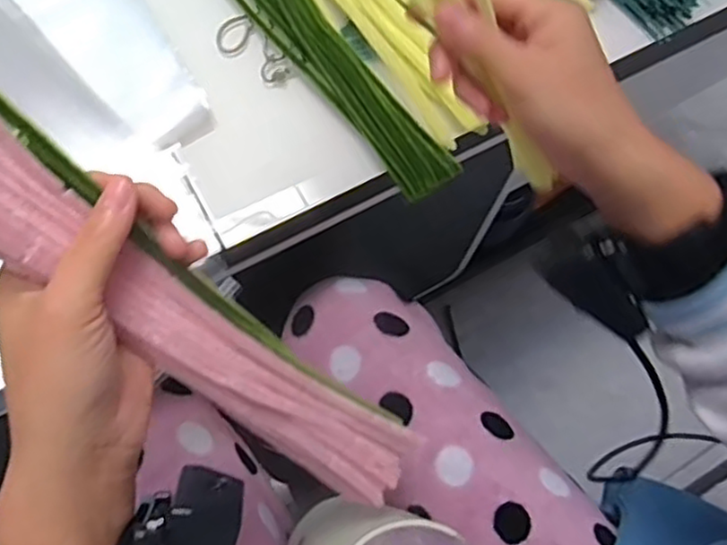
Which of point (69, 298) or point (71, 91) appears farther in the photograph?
point (71, 91)

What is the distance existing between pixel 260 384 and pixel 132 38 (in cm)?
31.5

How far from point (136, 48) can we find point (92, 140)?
0.286 ft

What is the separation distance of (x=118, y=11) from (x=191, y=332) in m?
0.331

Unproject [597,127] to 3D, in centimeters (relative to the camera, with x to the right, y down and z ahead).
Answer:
(10.6, -6.7, 31.7)

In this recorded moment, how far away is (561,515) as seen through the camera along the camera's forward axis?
0.496 meters

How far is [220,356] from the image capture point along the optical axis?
12.26 inches

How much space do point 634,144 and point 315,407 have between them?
0.198 metres

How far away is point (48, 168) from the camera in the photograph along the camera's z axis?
0.259 metres

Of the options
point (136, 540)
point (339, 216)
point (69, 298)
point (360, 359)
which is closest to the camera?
point (69, 298)

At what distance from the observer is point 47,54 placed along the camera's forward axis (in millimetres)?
489

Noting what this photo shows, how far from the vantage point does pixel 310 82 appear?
1.654 ft

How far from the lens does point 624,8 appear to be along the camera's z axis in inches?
22.44

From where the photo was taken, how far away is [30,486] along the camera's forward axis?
256 mm

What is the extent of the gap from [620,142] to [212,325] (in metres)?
0.204

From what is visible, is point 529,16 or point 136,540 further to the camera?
point 529,16

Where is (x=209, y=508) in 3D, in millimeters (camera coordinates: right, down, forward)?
(-66, 98, 296)

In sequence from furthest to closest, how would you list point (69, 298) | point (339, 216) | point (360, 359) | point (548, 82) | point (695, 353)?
point (360, 359), point (339, 216), point (695, 353), point (548, 82), point (69, 298)

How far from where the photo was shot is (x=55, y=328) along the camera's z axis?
0.243 metres

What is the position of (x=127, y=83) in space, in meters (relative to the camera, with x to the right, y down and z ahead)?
(-0.174, -0.139, 0.484)

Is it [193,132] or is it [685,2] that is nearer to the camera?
[193,132]

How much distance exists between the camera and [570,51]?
0.317 meters

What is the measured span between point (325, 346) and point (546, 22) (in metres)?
0.299
